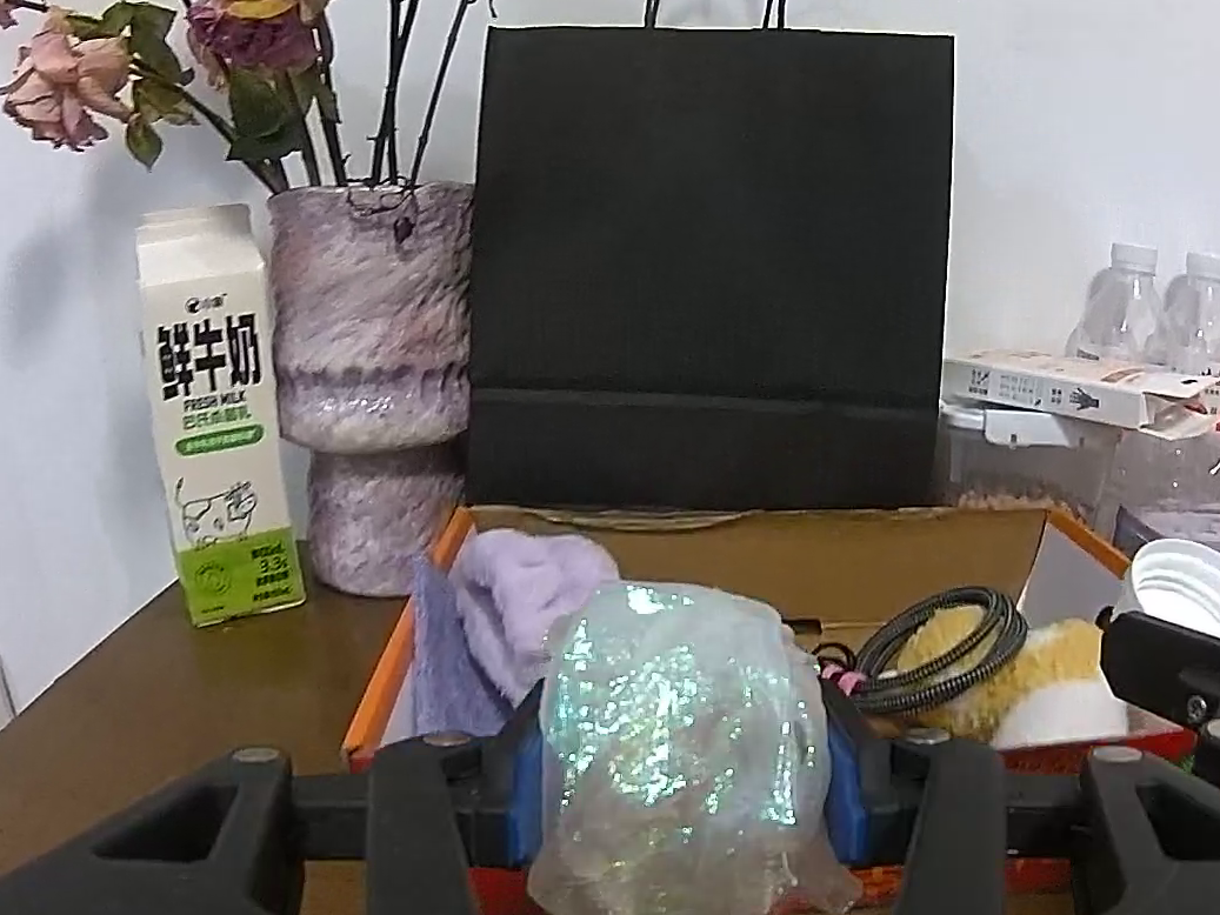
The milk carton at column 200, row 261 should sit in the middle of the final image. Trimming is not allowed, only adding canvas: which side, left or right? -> left
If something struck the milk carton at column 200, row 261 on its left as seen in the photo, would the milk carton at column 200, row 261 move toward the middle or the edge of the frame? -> the middle
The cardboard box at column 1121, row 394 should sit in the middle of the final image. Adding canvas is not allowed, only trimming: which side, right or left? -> left
